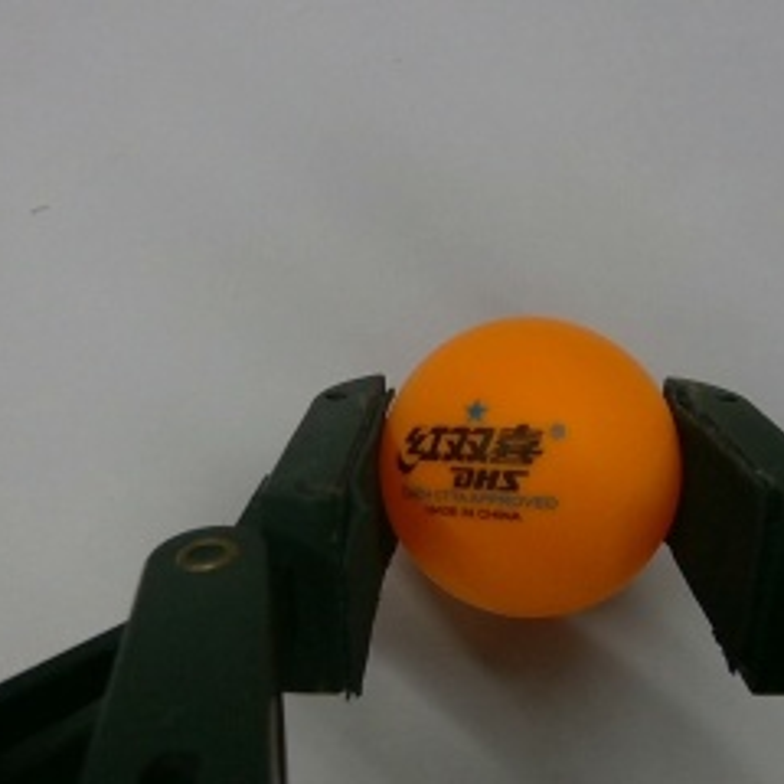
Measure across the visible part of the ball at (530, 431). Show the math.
Real size ≈ 3.3 cm
Edge pixels: (530, 318), (530, 615)
Apparent size = 615 − 318 = 297 px
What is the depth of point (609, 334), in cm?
13.6
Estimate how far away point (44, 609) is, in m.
0.11
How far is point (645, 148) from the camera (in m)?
0.15
